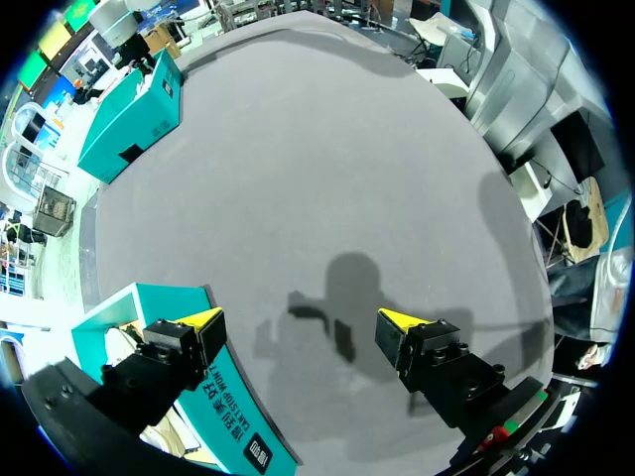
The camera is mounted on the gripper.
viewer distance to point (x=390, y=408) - 22 cm
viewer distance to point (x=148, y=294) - 17 cm
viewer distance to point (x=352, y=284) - 27 cm
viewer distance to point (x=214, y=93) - 40 cm
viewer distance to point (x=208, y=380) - 19 cm
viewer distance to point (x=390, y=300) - 26 cm
